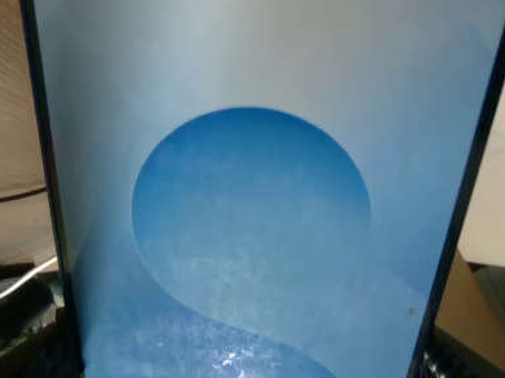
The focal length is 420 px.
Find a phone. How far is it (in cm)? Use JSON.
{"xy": [266, 96], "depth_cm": 6.8}
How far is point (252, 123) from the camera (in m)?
0.069
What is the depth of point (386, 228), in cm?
7.5
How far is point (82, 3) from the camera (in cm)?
6.4
